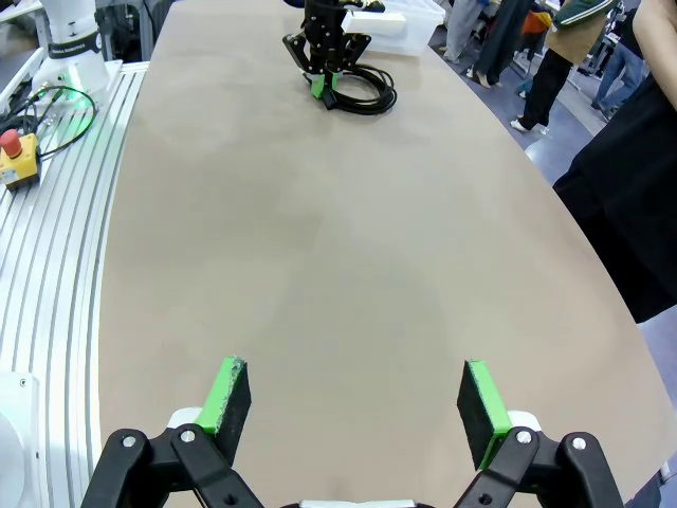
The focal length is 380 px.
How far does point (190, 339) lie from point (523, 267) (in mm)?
358

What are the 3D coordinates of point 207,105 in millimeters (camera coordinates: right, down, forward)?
(-186, -220, 489)

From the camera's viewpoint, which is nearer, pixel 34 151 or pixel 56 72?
pixel 34 151

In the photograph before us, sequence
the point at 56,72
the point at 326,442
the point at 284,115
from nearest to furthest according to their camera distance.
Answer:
the point at 326,442 < the point at 284,115 < the point at 56,72

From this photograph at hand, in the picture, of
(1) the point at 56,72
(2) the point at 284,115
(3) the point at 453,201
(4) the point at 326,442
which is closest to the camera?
(4) the point at 326,442

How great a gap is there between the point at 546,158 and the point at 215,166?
2.527 meters

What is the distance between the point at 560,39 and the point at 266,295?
8.448ft

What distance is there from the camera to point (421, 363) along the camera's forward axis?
1.047 ft

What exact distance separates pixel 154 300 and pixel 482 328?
0.304 metres

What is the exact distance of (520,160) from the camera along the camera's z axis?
0.549m

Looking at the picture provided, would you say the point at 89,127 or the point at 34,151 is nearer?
the point at 34,151

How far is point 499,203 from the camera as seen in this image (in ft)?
1.544

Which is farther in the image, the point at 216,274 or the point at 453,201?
the point at 453,201

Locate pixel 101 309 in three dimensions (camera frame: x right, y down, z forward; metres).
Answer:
(-0.210, 0.042, 0.291)

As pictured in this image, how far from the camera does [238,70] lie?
1.847 ft

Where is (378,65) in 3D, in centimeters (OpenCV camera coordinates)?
(7.2, -36.9, 65.5)

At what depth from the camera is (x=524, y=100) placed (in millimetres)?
2935

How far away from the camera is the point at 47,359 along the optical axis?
1.243 feet

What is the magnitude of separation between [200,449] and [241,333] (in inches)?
8.97

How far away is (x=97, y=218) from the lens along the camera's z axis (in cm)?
51.8

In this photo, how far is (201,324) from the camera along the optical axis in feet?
0.998

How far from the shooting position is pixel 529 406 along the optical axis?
12.12 inches

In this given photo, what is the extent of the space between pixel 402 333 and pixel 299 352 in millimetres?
93
